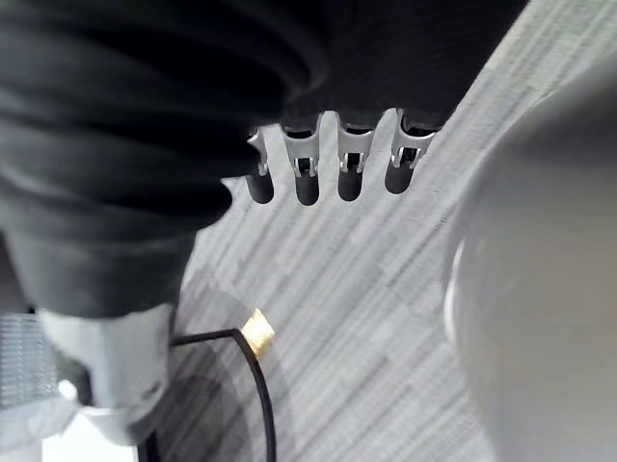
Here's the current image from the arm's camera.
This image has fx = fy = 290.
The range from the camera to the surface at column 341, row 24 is 2.2 inches.
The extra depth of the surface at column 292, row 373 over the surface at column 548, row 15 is 10.9 inches.
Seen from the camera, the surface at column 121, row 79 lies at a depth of 1.8 inches.
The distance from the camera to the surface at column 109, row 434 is 3.2 inches.
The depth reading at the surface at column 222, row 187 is 2.7 inches.
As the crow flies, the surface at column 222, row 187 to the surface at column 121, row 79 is 1.1 inches.
